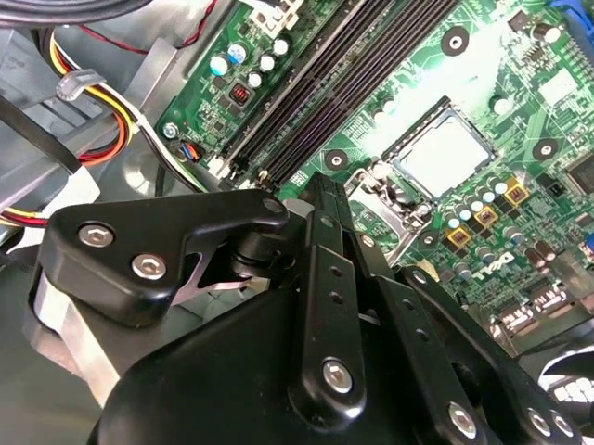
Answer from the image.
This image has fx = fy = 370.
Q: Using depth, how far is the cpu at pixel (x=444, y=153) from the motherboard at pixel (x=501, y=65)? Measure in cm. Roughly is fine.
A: approx. 5 centimetres
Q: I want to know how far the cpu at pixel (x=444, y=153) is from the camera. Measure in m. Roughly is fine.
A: approx. 0.18 metres
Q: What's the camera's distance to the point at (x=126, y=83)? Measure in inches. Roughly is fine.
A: approx. 7 inches
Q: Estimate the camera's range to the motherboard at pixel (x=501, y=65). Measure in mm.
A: approx. 166 millimetres
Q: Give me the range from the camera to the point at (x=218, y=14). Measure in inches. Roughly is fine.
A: approx. 6 inches
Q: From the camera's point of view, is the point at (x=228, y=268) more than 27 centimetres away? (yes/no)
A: no
